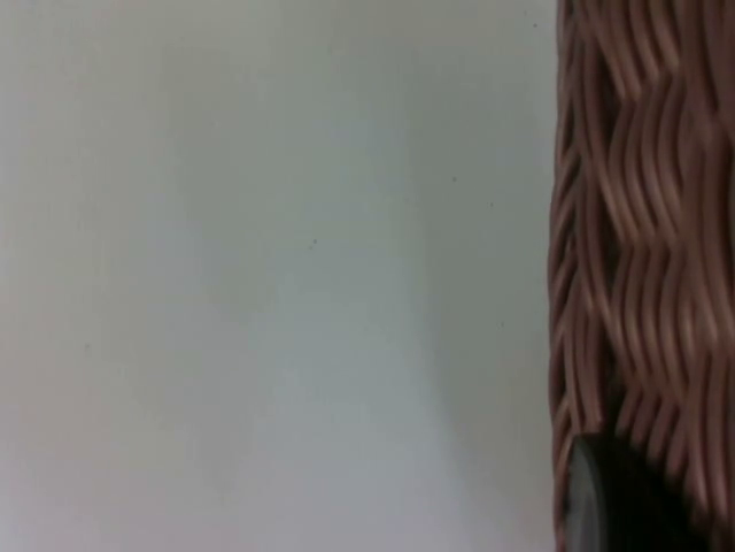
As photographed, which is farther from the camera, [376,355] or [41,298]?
[376,355]

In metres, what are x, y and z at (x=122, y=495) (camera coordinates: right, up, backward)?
(-0.078, -0.064, -0.221)

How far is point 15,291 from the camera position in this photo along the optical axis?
0.685 feet

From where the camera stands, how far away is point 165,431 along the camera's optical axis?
227 mm

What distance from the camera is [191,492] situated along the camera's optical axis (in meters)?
0.230

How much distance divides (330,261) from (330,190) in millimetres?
26

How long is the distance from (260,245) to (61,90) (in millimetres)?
76

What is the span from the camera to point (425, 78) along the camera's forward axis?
270 millimetres

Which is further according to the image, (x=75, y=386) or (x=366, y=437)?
(x=366, y=437)

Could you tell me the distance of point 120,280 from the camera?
22.1cm

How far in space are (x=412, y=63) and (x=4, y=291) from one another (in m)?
0.161

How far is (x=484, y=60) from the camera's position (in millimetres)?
283

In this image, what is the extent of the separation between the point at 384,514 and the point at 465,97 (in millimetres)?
163

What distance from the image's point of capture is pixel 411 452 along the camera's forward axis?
265 millimetres

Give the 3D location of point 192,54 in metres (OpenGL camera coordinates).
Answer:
(-0.059, 0.076, -0.231)

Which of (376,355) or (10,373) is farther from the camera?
(376,355)

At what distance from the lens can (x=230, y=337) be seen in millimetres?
236

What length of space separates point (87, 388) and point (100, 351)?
12 mm

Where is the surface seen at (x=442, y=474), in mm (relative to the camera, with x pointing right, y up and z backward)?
(27, -71, -271)

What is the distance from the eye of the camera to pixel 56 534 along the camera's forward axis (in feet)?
0.698

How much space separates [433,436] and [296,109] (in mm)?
131
